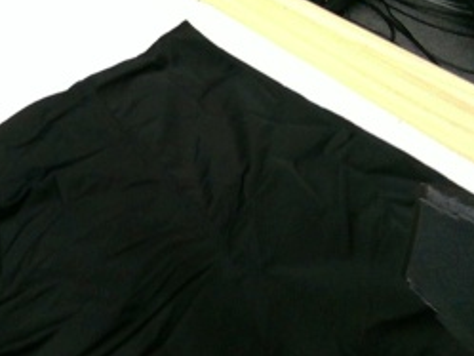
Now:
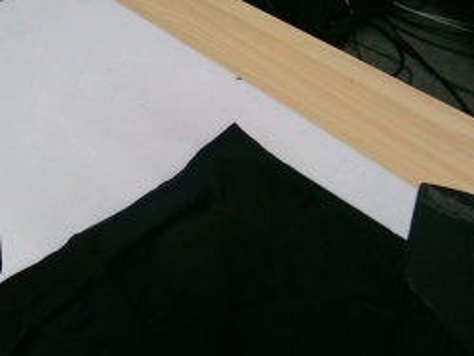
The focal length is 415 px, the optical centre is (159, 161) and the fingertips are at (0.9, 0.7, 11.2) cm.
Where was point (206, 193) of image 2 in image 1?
[162, 59]
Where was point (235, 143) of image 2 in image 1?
[185, 33]
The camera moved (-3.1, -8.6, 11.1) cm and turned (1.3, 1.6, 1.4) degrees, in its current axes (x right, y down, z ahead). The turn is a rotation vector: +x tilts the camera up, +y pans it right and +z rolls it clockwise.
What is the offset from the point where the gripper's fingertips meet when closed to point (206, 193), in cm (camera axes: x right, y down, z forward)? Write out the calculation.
Match in image 1: (162, 59)
Lens distortion: small
With the camera's turn undone = (162, 59) rotated by (-1.3, -1.6, -1.4) degrees = (148, 69)
Disparity in y = 69 - 193 = -124 px
Pixels from centre = 69 - 161 = -92 px
Depth = (focal length * move down - pixels from centre * move ahead) / disparity = (415 * (-8.6) - (-92) * 11.1) / (-124) = (-3569 - (-1021.2)) / (-124) = -2547.8 / (-124) = 20.5 cm
Right of the camera = (x - centre x) * depth / focal length = (206 - 159) * 20.5 / 415 = 2.3 cm
Down from the camera = (y - centre y) * depth / focal length = (193 - 161) * 20.5 / 415 = 1.6 cm
Offset = (right, down, depth) - fingertips = (2.3, 1.6, 20.5) - (0.9, 0.7, 11.2) = (1.4, 0.9, 9.3) cm
Between the fingers? no
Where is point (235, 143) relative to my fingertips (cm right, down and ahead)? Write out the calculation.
Match in image 1: (185, 33)
Lens distortion: small
With the camera's turn undone = (185, 33) rotated by (-1.3, -1.6, -1.4) degrees = (170, 43)
Disparity in y = 43 - 143 = -100 px
Pixels from centre = 43 - 161 = -118 px
Depth = (focal length * move down - pixels from centre * move ahead) / disparity = (415 * (-8.6) - (-118) * 11.1) / (-100) = (-3569 - (-1309.8)) / (-100) = -2259.2 / (-100) = 22.6 cm
Right of the camera = (x - centre x) * depth / focal length = (235 - 159) * 22.6 / 415 = 4.1 cm
Down from the camera = (y - centre y) * depth / focal length = (143 - 161) * 22.6 / 415 = -1.0 cm
Offset = (right, down, depth) - fingertips = (4.1, -1.0, 22.6) - (0.9, 0.7, 11.2) = (3.2, -1.7, 11.4) cm
Between the fingers? no
